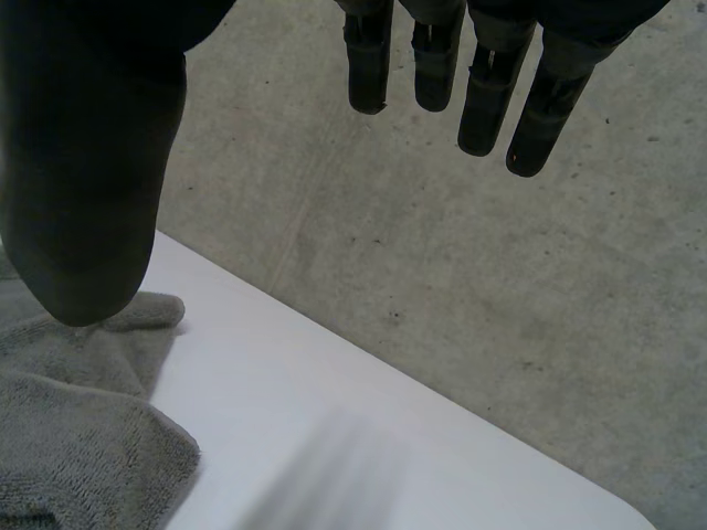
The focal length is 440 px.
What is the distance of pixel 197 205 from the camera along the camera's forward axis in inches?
30.17

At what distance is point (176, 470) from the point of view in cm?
30.9

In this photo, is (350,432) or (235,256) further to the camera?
(235,256)

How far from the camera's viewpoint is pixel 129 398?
322mm

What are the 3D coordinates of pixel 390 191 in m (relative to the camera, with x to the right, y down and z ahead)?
(0.061, -0.105, 0.655)

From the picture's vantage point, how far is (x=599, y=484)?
2.026ft

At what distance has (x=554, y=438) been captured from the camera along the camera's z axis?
0.629m

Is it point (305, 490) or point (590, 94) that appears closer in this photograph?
point (305, 490)

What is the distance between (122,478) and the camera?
0.898 feet

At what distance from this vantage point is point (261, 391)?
48.3 cm

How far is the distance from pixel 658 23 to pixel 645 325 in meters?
0.375

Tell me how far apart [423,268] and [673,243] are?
1.050 feet

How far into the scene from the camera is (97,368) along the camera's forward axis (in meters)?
0.368

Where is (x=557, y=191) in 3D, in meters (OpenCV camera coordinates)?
(0.278, -0.094, 0.581)

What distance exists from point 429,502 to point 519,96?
50.5 cm

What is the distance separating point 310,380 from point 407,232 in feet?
0.851

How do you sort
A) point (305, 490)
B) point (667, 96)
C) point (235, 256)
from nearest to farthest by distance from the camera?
point (305, 490)
point (667, 96)
point (235, 256)

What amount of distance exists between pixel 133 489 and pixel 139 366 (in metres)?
0.149

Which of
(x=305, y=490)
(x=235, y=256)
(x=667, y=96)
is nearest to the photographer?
(x=305, y=490)

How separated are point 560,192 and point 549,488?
384 millimetres

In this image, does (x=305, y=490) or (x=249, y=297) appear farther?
(x=249, y=297)

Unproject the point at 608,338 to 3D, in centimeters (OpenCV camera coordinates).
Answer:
(35.1, 10.5, 58.6)

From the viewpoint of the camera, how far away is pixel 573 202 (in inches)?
22.69
